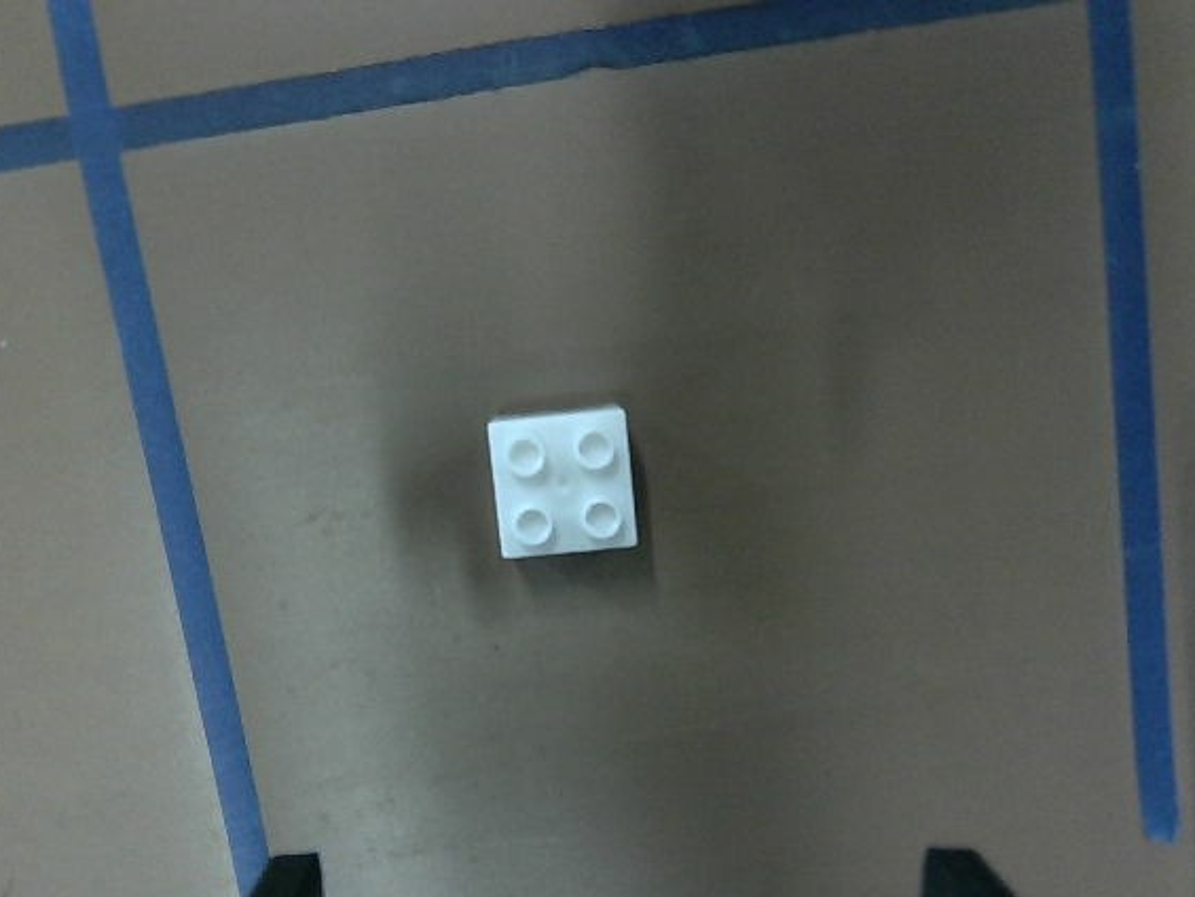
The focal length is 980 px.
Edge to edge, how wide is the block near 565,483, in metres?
About 0.031 m.

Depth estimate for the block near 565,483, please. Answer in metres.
About 0.225 m.

